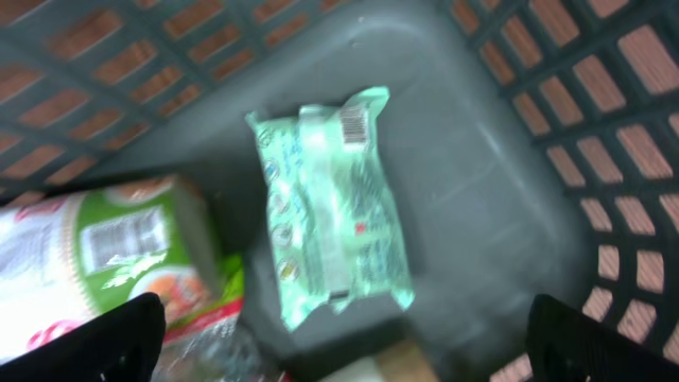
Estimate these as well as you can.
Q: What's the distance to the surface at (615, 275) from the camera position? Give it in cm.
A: 18.3 centimeters
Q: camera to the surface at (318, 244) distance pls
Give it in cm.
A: 18.5 centimeters
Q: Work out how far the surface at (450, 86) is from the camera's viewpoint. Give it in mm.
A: 219 millimeters
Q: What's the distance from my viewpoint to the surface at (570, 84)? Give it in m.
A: 0.158 meters
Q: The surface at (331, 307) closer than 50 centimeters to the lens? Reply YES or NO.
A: YES
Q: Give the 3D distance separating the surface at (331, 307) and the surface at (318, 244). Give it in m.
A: 0.056 meters
